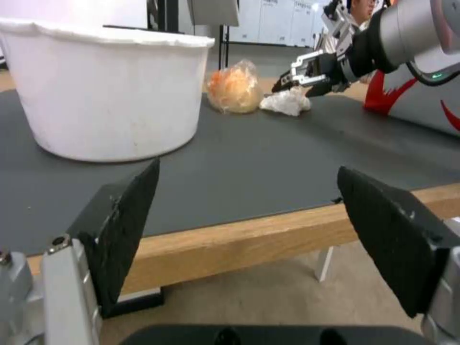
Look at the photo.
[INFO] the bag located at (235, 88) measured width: 9.3 cm.
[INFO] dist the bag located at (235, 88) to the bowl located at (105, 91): 23.5 cm.
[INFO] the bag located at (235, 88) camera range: 39.2 cm.
